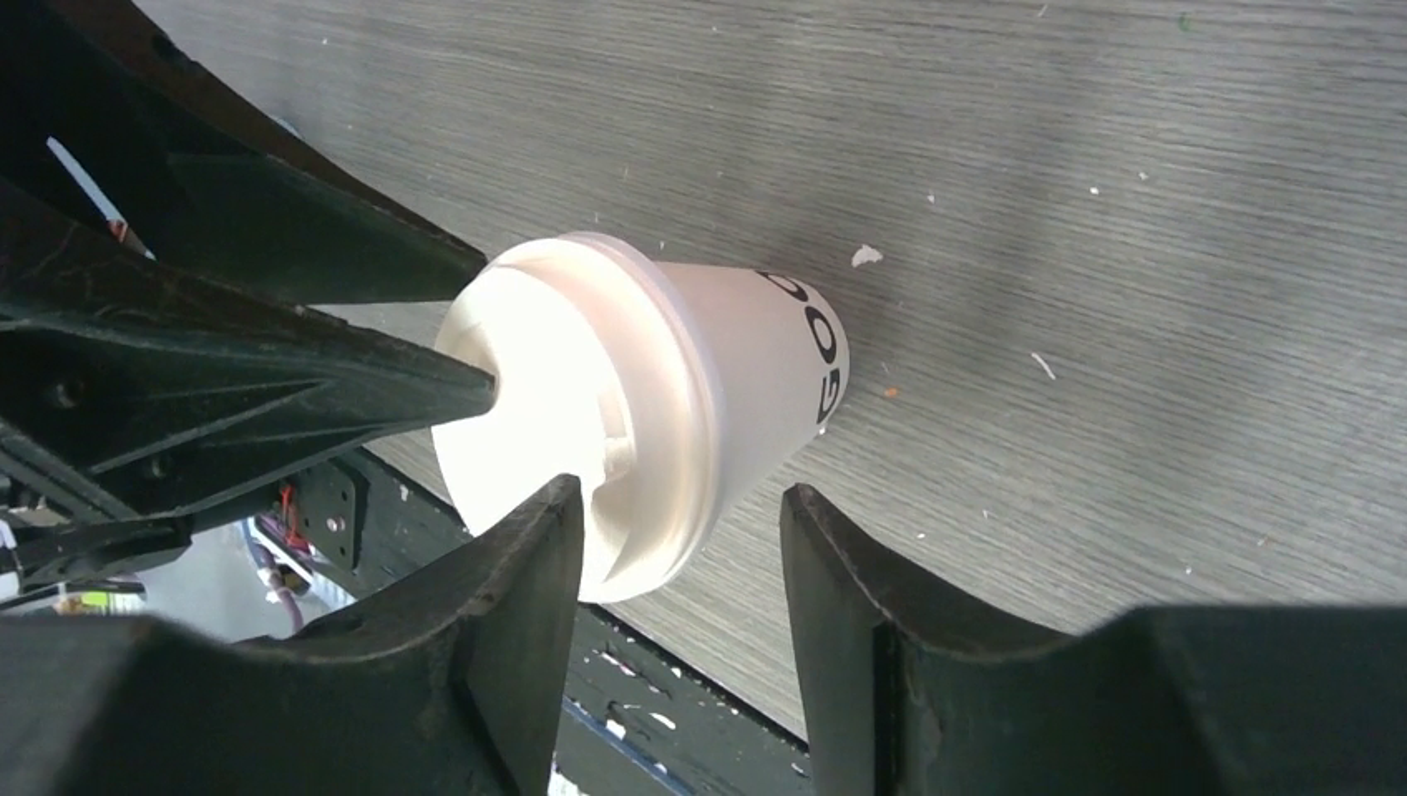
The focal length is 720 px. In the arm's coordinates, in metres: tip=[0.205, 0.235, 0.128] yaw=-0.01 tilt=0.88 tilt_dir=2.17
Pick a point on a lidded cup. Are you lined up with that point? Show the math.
Lidded cup: at (714, 382)
Going straight down, the gripper lands at: (707, 482)
Error right in the image ≈ 0.000 m
Error up in the image ≈ 0.021 m
Image right, in the arm's axes = (cos(yaw), sin(yaw)) = (cos(-0.01), sin(-0.01)) = (1.000, -0.010)
Image up, in the arm's axes = (-sin(yaw), cos(yaw)) = (0.010, 1.000)
Move = error right * image right + error up * image up = 0.000 * (1.000, -0.010) + 0.021 * (0.010, 1.000) = (0.000, 0.021) m
New position = tip + move = (0.205, 0.235) + (0.000, 0.021) = (0.205, 0.256) m
Distance to move = sqrt(0.000^2 + 0.021^2) = 0.021 m
Lined up (within 0.02 m)? 0.021 >= 0.02, so no
